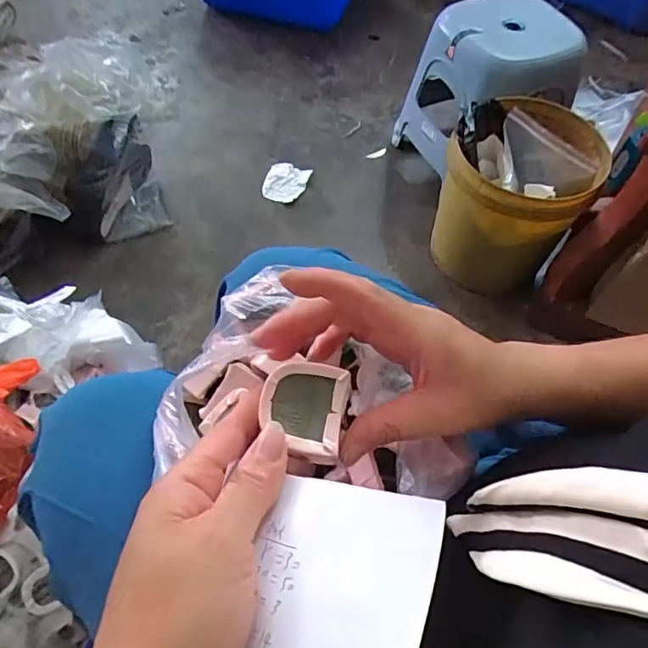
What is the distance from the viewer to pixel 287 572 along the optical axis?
203 mm

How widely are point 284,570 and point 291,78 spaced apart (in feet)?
4.924

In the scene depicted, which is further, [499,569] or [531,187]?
[531,187]

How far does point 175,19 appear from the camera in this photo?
159.7cm

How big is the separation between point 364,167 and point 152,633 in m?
1.285

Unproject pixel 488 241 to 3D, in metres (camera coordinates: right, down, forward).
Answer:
(0.322, -0.162, 1.005)

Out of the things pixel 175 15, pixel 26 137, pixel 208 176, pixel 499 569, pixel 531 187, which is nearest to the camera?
pixel 499 569

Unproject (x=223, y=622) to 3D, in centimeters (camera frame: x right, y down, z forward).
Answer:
(-3.6, 10.8, 18.5)

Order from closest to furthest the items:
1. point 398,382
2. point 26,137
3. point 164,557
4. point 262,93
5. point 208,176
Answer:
point 164,557 → point 398,382 → point 26,137 → point 208,176 → point 262,93

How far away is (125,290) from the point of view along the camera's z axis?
1.071m

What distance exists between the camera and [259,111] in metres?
1.415

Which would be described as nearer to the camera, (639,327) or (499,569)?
(499,569)

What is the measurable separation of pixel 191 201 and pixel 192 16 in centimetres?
68.8

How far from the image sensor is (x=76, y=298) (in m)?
0.820

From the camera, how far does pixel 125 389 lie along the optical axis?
0.456 m

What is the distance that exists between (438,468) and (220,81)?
56.38 inches

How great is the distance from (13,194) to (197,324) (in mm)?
395

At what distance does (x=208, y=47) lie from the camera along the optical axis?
1.497m

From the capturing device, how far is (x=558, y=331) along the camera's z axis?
105.9cm

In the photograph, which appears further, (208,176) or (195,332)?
(208,176)

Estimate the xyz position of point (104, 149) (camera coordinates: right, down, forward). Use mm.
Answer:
(-440, -350, 1027)

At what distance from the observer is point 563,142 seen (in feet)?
3.210

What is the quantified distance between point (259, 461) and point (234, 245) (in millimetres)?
988
